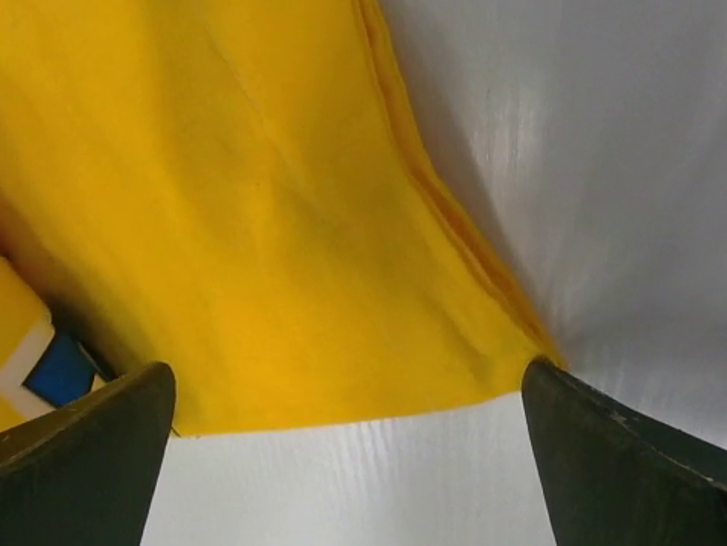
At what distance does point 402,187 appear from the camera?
138 millimetres

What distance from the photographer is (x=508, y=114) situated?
0.389 feet

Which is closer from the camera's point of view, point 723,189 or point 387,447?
point 723,189

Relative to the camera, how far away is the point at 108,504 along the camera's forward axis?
10.8cm

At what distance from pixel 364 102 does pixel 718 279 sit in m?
0.081

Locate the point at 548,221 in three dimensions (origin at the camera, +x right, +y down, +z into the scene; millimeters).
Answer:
(39, -11, 126)

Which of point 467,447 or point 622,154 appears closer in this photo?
point 622,154

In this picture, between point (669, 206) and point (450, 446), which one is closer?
point (669, 206)

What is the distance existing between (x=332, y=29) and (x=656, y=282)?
85mm

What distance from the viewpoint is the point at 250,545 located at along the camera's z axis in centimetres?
29.3

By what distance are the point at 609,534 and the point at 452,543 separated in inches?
4.70

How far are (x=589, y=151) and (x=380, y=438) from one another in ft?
0.388

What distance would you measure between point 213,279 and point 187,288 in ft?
0.048

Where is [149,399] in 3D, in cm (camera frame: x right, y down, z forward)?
(-4.7, 2.8, 12.9)

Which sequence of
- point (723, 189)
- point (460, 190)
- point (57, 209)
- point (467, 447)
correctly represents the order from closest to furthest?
point (723, 189), point (460, 190), point (467, 447), point (57, 209)

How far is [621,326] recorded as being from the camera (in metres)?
0.131

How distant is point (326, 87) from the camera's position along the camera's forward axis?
13.5 cm

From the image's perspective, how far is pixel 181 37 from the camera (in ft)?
0.477

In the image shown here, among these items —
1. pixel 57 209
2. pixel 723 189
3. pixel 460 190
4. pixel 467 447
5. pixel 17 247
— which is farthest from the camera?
pixel 17 247

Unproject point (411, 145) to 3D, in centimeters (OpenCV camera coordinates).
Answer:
(1.1, -2.8, 13.3)

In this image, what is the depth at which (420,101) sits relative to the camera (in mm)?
126

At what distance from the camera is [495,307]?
0.143 metres

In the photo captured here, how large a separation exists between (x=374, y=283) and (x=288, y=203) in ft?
0.102
